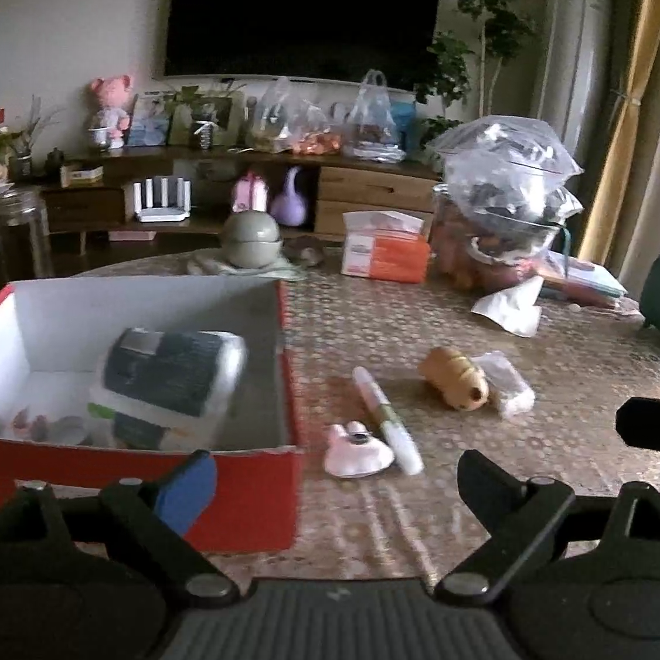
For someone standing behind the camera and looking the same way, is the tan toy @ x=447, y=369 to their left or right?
right
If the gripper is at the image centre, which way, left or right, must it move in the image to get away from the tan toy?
left
